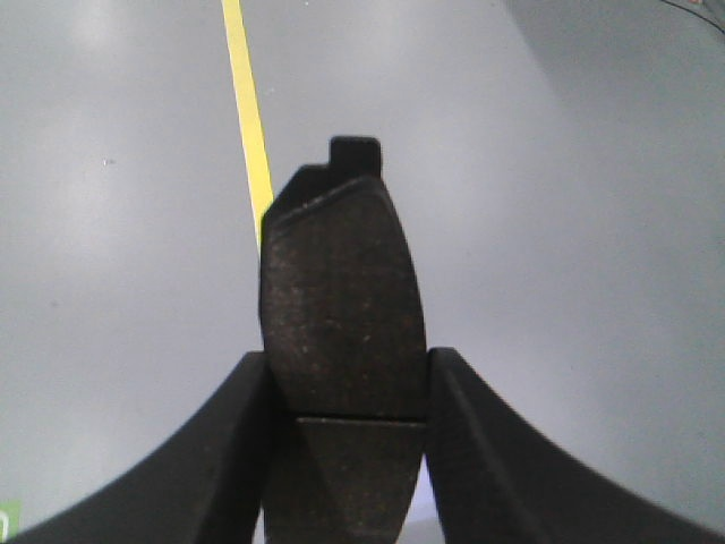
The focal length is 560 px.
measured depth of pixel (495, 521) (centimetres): 7
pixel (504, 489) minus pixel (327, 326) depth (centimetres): -4
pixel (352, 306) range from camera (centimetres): 11
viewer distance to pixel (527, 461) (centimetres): 8
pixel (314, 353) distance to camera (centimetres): 11
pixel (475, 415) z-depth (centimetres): 9
